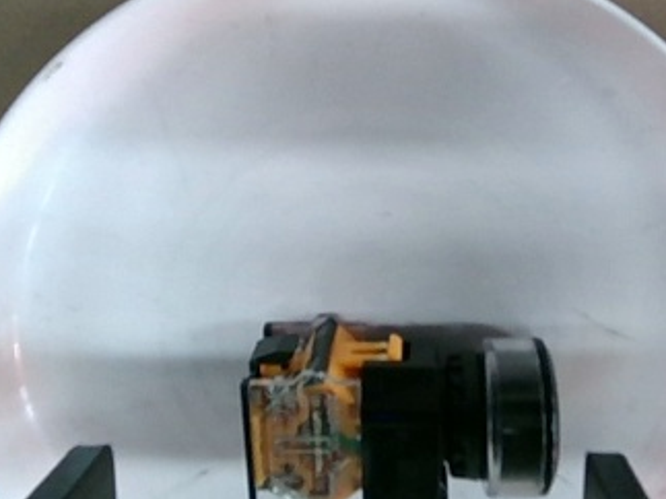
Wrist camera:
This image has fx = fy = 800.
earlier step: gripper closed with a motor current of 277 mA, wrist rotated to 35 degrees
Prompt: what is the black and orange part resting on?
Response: it's resting on a round white dish-like surface.

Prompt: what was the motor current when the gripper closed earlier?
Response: 277 mA

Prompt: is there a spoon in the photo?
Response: no, there's no spoon in view.

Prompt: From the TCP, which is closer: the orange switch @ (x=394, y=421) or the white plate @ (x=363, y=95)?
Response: the orange switch

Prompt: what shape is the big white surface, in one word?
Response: round

